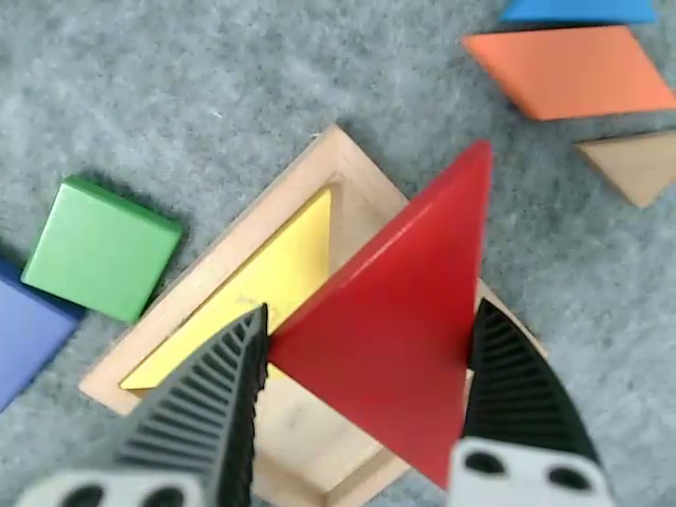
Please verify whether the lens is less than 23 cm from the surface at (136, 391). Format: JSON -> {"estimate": true}
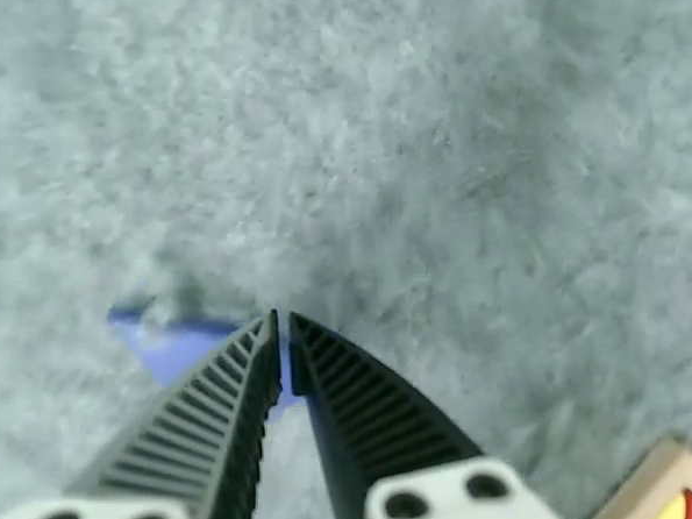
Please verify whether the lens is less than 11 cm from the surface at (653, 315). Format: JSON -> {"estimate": false}
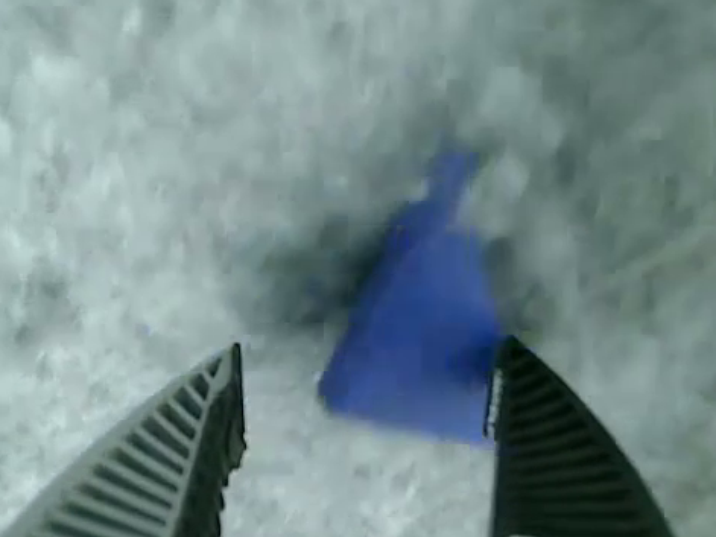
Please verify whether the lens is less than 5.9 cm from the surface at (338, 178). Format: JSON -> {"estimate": false}
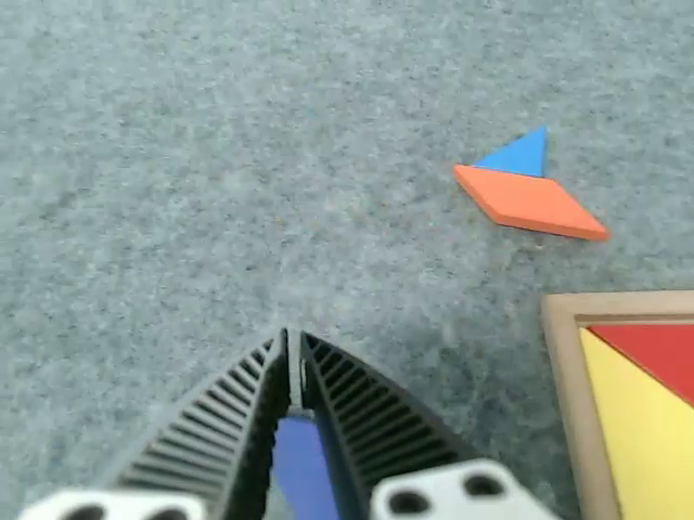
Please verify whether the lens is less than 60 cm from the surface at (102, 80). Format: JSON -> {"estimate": true}
